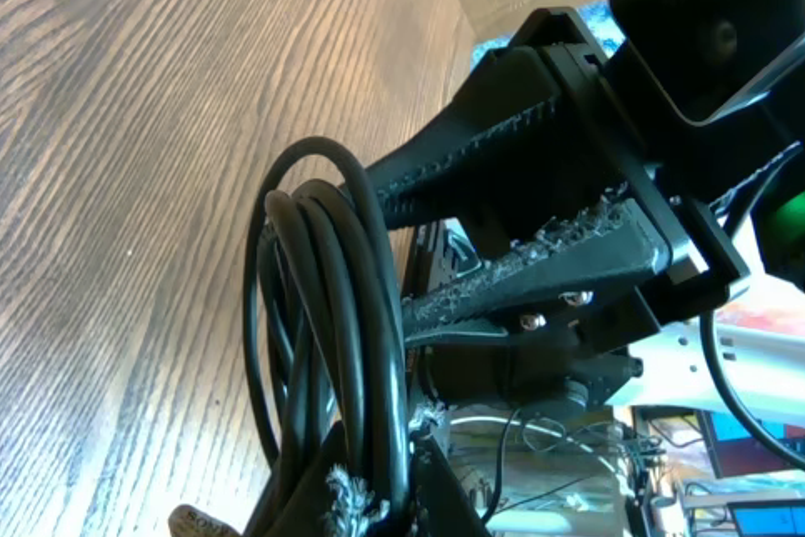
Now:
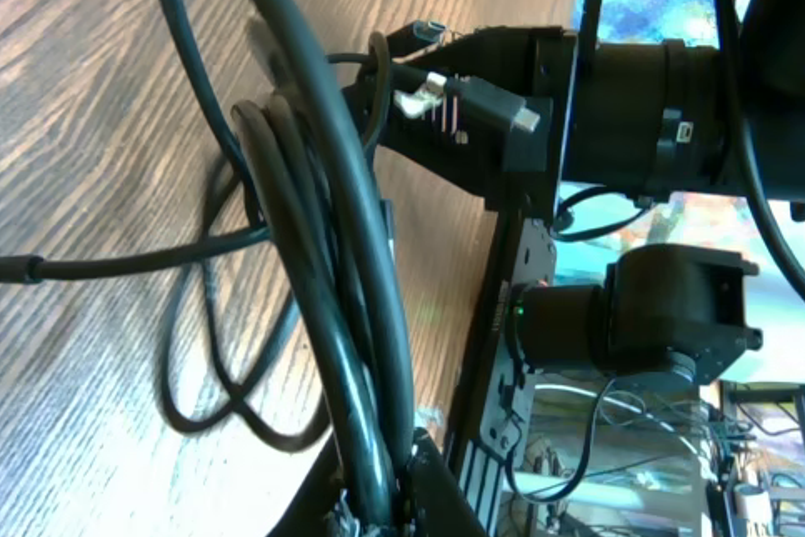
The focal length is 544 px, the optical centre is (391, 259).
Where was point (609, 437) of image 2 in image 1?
[535, 464]
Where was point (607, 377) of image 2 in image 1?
[512, 408]
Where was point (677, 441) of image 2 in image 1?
[596, 461]
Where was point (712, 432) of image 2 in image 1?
[627, 450]
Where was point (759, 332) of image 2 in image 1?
[640, 361]
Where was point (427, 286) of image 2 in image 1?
hidden
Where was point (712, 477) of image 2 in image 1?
[630, 493]
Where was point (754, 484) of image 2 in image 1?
[668, 495]
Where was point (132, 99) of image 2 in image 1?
[29, 169]
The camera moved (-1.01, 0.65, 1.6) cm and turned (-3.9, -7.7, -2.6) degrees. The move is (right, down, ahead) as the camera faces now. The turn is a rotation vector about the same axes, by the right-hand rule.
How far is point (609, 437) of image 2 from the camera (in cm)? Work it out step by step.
Match in image 1: (535, 464)
Lens distortion: small
Without the rotation = (535, 464) rotated by (3.9, 7.7, 2.6) degrees = (603, 439)
Disparity in x = 603 - 609 = -6 px, too small to triangulate
Depth by eye ≈ 133.4 cm
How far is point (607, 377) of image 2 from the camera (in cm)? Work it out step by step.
Match in image 1: (512, 408)
Lens distortion: small
Without the rotation = (512, 408) rotated by (3.9, 7.7, 2.6) degrees = (582, 381)
Disparity in x = 582 - 607 = -25 px
Pixels from centre = 582 - 391 = 191 px
Depth = (focal length · move right - pixels from centre · move ahead) / disparity = (544 · (-1.01) - 191 · 1.6) / (-25) = (-549.44 - 305.6) / (-25) = -855.04 / (-25) = 34.2 cm
